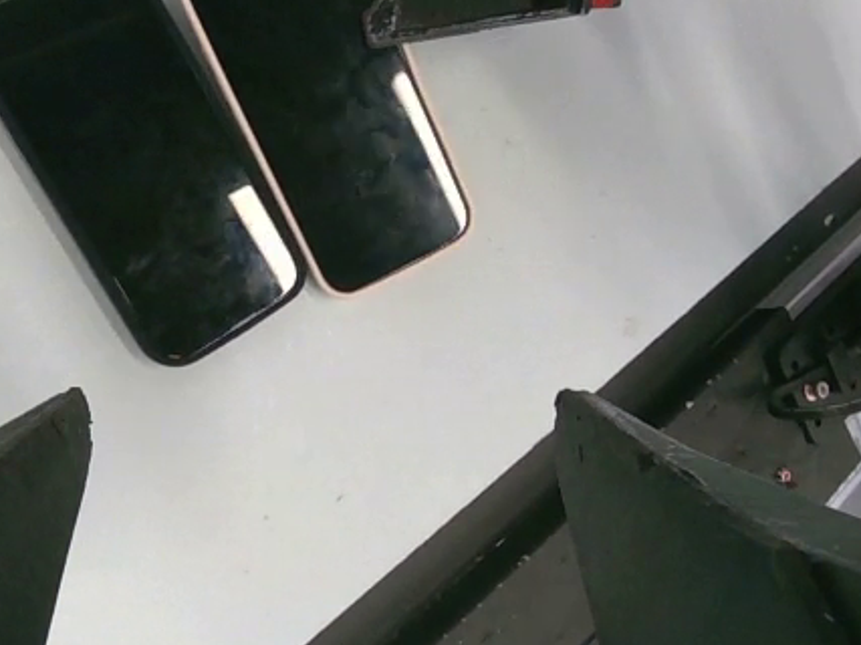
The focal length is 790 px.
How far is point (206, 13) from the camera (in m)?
0.31
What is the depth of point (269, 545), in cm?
33.0
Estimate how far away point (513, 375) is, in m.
0.39
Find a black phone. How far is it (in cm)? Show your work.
Location: (77, 53)
Edge pixels: (53, 202), (221, 102)
Size in the image = sqrt((221 - 53)**2 + (202 - 102)**2) = 196 px
True size ~ 7.7 cm
Distance from the camera = focal length * true size / size in the image = 790 * 7.7 / 196 = 31.0 cm
